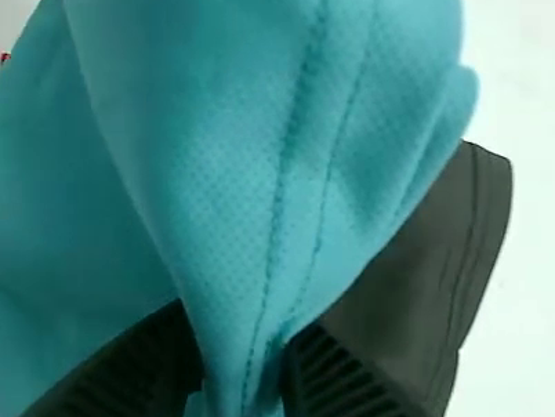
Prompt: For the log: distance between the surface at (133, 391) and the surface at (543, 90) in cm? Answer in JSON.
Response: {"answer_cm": 28.3}

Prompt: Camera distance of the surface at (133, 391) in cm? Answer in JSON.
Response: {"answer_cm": 10.0}

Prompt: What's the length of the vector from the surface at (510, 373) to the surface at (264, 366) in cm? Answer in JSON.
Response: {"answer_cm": 23.5}

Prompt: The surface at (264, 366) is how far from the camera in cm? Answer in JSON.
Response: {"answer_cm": 11.5}

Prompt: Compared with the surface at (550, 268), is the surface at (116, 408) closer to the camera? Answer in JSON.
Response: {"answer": true}

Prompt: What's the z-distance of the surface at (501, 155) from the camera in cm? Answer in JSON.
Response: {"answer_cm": 31.5}

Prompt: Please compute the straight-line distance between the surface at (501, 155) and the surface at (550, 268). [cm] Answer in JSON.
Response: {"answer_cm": 6.1}

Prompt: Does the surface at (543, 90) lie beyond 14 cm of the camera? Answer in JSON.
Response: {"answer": true}

